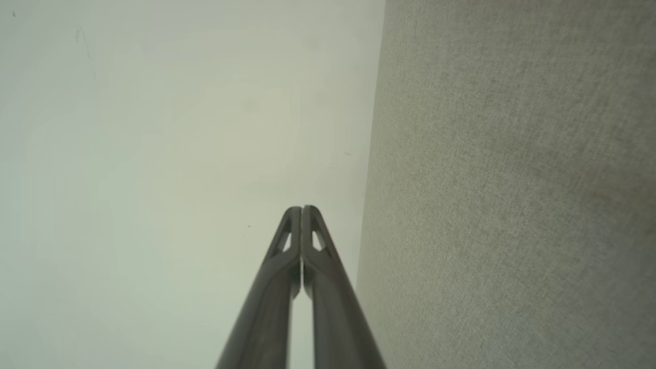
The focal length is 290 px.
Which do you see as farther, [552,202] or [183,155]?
[183,155]

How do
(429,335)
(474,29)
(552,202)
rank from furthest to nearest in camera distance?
(429,335)
(474,29)
(552,202)

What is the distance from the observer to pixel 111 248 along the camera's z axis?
20.02 inches

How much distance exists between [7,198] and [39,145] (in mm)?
132

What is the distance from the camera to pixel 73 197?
0.47 m

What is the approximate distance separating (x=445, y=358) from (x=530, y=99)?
20.9 cm

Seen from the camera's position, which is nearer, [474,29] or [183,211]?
[474,29]

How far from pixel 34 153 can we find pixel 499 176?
0.66 meters

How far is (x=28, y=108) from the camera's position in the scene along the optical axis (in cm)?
41.6

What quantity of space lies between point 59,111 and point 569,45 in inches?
24.23

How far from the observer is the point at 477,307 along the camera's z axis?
19.7 centimetres

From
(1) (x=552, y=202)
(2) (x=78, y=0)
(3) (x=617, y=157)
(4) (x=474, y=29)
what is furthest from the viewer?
(2) (x=78, y=0)

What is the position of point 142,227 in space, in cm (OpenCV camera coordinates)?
(-34.7, 7.9, 50.2)

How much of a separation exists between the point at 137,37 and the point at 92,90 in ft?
0.36

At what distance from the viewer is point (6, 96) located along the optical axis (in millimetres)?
406

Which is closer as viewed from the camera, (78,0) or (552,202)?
(552,202)

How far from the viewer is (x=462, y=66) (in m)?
0.22

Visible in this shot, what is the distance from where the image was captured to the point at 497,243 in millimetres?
180

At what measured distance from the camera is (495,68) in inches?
7.29

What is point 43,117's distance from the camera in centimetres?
42.4

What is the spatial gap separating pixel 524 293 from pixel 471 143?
103 millimetres

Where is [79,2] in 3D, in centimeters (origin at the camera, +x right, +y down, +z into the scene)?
(-35.5, -26.3, 38.7)

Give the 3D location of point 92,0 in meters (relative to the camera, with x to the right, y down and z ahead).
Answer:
(-0.337, -0.265, 0.389)
